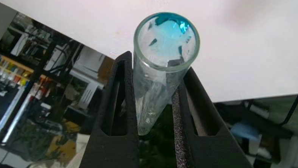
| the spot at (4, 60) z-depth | 2.05m |
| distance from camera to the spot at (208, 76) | 0.37m |
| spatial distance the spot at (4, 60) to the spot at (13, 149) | 1.90m |
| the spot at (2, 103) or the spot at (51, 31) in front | the spot at (51, 31) |
